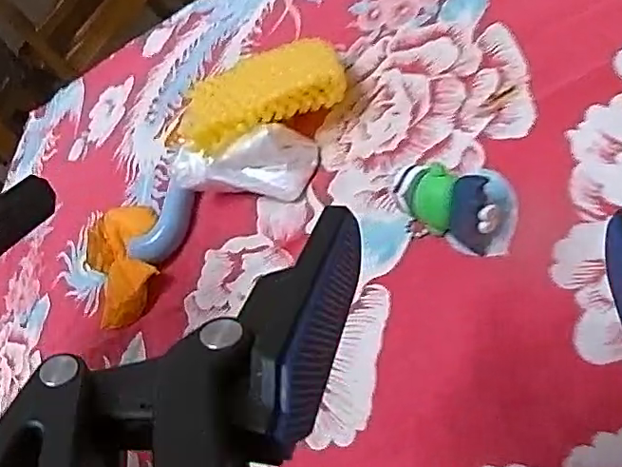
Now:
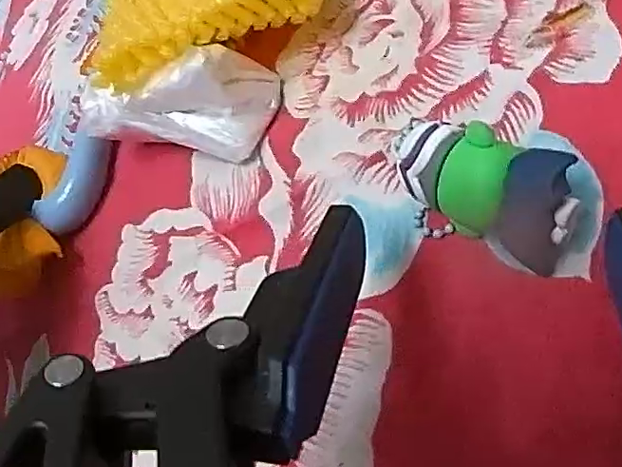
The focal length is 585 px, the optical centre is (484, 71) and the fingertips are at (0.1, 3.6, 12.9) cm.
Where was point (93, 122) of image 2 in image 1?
[184, 177]
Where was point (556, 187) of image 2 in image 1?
[478, 196]
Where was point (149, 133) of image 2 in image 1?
[228, 184]
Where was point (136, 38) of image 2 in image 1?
[218, 118]
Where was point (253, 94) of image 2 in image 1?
[300, 155]
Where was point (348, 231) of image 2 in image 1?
[344, 232]
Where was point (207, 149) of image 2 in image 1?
[269, 193]
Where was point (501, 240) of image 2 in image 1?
[454, 235]
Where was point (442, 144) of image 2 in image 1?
[416, 176]
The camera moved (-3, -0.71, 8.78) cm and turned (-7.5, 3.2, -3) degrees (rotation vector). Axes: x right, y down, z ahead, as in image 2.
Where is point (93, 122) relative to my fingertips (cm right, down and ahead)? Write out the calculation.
Same point in image 1: (184, 177)
Lens distortion: too large to triangulate
Estimated depth ≈ 17.3 cm
Right of the camera ≈ -13.9 cm
Down from the camera ≈ 1.8 cm
Offset = (right, down, depth) − fingertips = (-13.9, 1.8, 17.3) − (0.1, 3.6, 12.9) = (-14.0, -1.8, 4.4) cm
Is that point where the fingertips would close? no
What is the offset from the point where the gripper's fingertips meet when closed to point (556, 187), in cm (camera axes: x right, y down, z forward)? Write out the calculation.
Same point in image 1: (478, 196)
Lens distortion: small
With the camera's turn undone = (478, 196) rotated by (7.5, -3.2, 3) degrees = (441, 117)
Parallax in x = 441 − 556 = -115 px
Pixels from centre = 441 − 484 = -43 px
Depth = (focal length × move right − pixels from centre × move ahead) / parallax = (585 × (-3) − (-43) × 8.78) / (-115) = (-1755 − (-377.54)) / (-115) = -1377.46 / (-115) = 12.0 cm
Right of the camera = (x − centre x) × depth / focal length = (556 − 484) × 12.0 / 585 = 1.5 cm
Down from the camera = (y − centre y) × depth / focal length = (187 − 71) × 12.0 / 585 = 2.4 cm
Offset = (right, down, depth) − fingertips = (1.5, 2.4, 12.0) − (0.1, 3.6, 12.9) = (1.4, -1.2, -0.9) cm
Is that point where the fingertips would close? maybe
